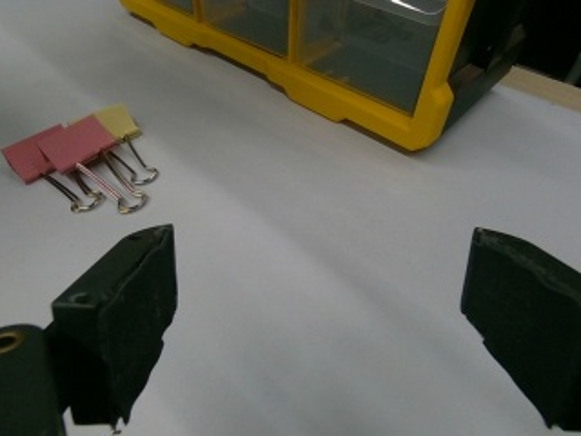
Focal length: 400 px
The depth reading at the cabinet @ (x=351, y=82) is 30 cm.
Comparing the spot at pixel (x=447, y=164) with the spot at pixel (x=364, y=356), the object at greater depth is the spot at pixel (x=447, y=164).
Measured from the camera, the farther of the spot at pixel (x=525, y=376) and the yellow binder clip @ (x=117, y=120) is the yellow binder clip @ (x=117, y=120).
